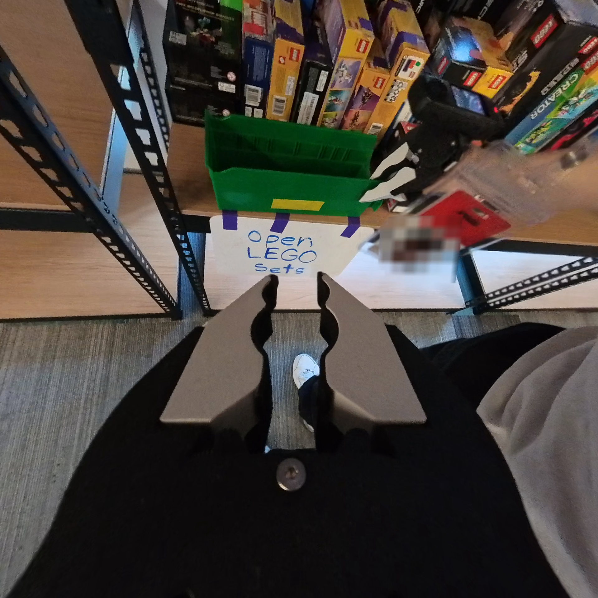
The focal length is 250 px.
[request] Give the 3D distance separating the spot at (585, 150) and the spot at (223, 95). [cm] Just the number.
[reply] 52
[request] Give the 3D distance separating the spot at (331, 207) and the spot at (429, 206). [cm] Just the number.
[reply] 16
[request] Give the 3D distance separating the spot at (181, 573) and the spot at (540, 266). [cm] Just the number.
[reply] 201
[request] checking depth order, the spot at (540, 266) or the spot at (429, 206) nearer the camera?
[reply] spot at (429, 206)
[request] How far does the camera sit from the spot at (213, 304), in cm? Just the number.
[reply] 95
